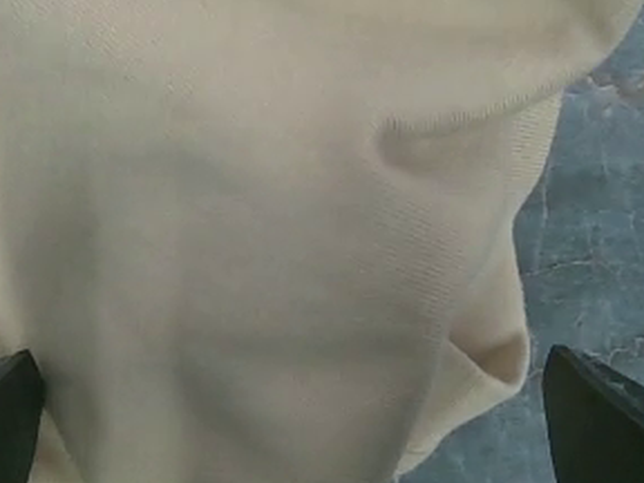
Input: Next: point (x=253, y=159) or point (x=546, y=298), which is closer to the camera?
Output: Point (x=253, y=159) is nearer.
Input: What's nearer the camera in this picture, point (x=519, y=336) or point (x=173, y=103)?
Output: Point (x=173, y=103) is the nearer one.
Input: Tell me the distance from the viewpoint to point (x=220, y=347). I need it in millimeters. A rough figure will do.
Output: Roughly 138 mm from the viewpoint.
Input: What's the depth of point (x=126, y=126) in this frame, in millimeters? A rough figure will do.
Output: The depth is 134 mm.
Input: Work out how far point (x=314, y=235) is from the camera's viewpoint. I need it in millimeters. A rough figure will do.
Output: Maybe 134 mm.
Input: Please determine how far apart point (x=126, y=126) and point (x=173, y=103) are. I need it in millimeters. A rough figure will do.
Output: Roughly 8 mm in a straight line.
